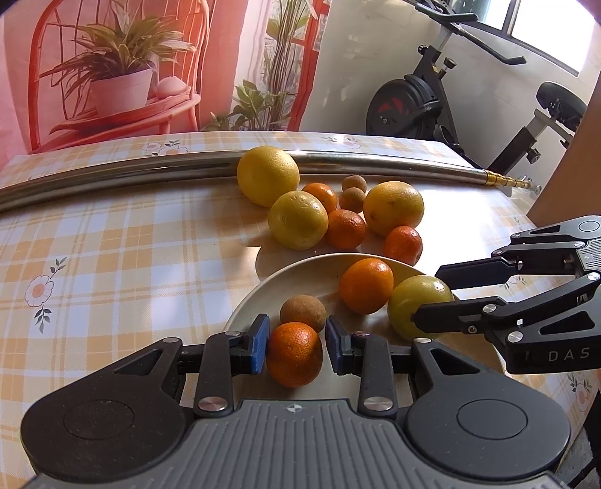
Report the depth value at the metal pole @ x=113, y=175. (in millimeters) Say it as you would aloud.
two hundred thirty-three millimetres
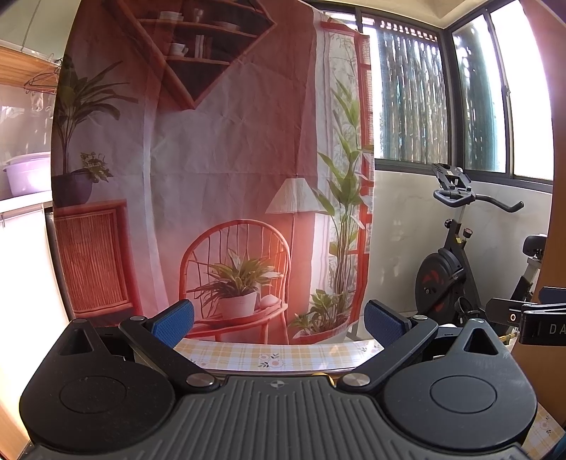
Report the depth value at the worktop @ x=276, y=354. (in millimeters) Say it as you would aloud.
six hundred fifty-nine millimetres
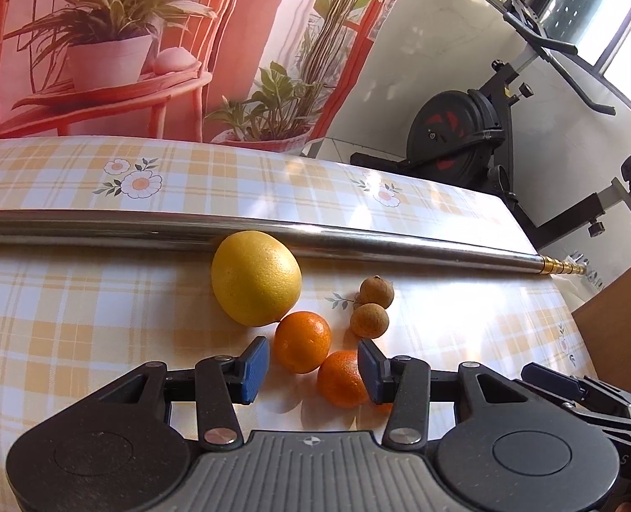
Report the depth value at the checked tablecloth @ x=109, y=322. (in millimeters) Say it as you would aloud.
one hundred sixty-eight millimetres
